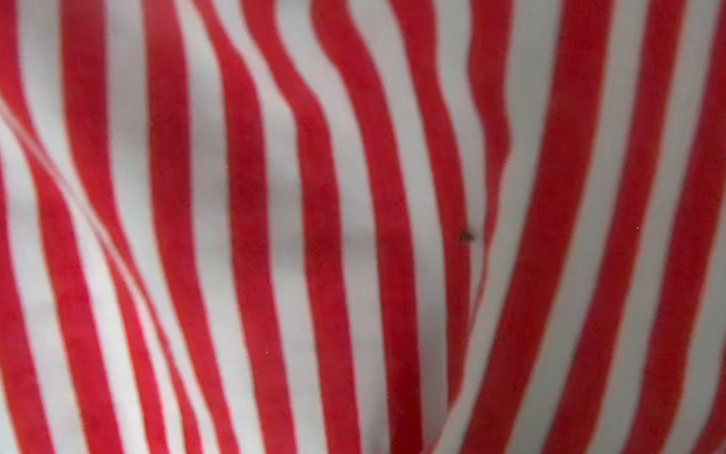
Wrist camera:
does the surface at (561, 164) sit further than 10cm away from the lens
no

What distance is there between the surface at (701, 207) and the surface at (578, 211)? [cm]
1.6cm

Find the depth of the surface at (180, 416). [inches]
4.7in

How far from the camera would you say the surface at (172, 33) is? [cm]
8.8cm

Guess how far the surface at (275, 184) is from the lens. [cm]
9.5cm

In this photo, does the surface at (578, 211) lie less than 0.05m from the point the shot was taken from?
no

